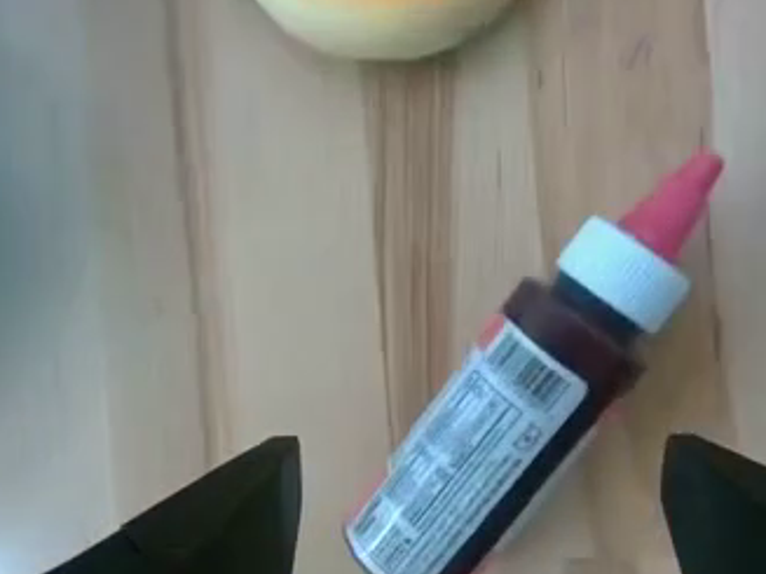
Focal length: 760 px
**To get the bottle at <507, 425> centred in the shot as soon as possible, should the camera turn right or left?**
Right

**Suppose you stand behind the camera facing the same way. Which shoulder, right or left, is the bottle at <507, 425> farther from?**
Left

